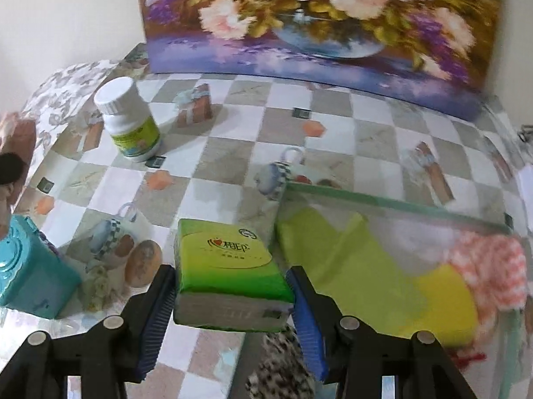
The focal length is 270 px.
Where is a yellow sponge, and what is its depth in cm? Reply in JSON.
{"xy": [446, 311], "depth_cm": 13.9}
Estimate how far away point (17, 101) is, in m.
0.780
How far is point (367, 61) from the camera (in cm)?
32.6
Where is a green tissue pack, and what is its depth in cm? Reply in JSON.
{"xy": [231, 285], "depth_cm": 9.3}
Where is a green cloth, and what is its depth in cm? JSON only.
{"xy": [348, 267], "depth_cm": 21.2}
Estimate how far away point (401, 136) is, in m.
0.302
